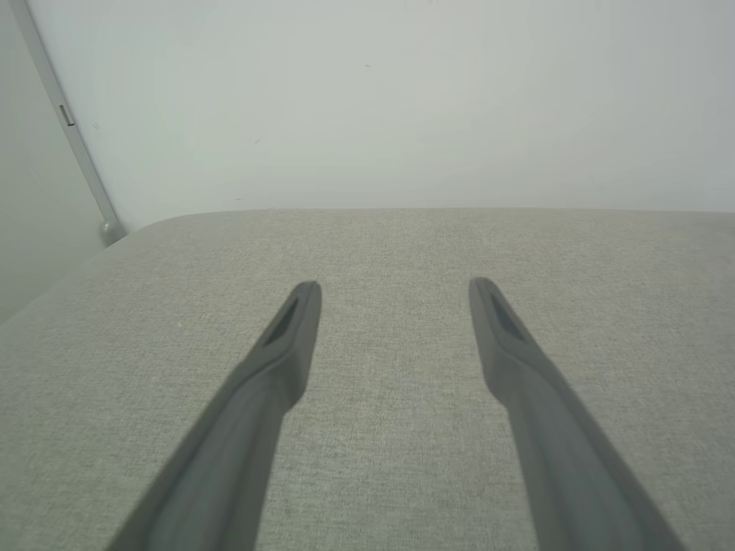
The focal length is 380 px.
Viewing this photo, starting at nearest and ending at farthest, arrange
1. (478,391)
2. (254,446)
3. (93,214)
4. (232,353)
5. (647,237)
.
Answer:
1. (254,446)
2. (478,391)
3. (232,353)
4. (647,237)
5. (93,214)

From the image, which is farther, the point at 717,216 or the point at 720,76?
the point at 720,76

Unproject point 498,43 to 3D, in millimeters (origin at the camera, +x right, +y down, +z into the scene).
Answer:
(201, -359, 540)

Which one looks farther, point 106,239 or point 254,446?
point 106,239

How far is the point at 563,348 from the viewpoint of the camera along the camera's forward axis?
0.826ft

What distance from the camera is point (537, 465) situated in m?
0.060

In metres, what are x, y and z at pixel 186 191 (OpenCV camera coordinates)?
(-0.364, -0.171, 0.796)

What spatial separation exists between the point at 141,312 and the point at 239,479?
32.6cm

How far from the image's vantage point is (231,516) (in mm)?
63

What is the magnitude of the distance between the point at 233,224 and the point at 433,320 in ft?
1.039

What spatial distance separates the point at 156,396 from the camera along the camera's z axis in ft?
0.858

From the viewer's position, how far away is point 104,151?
0.777 m

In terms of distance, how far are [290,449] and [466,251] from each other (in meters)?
0.243

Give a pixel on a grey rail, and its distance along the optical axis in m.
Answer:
(69, 131), 0.742 m

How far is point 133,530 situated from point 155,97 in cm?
81.2

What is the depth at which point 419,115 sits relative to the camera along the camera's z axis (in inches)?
24.50

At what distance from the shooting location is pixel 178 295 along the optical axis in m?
0.357

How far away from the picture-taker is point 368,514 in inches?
7.49
